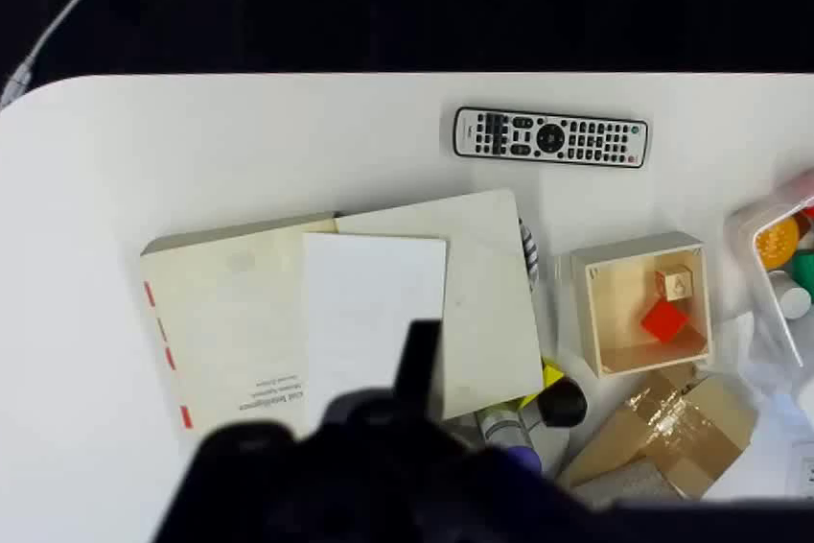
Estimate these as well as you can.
**Sliding the small wooden box at (614,267) straight sideways out of the frame, which way is the longer trip, right or left?**
left

**Sliding the red block at (665,319) straight sideways in the image until it meets the remote, which direction would it travel: right or left?**
left

**To group a napkin with the small wooden box at (614,267), which side of the photo, left or right, should it be placed on?**
right

**To switch this shot from landscape to portrait, suppose you rotate it a quarter turn to the right, clockwise. Would the remote then sit above or below the red block at (665,319)?**
above

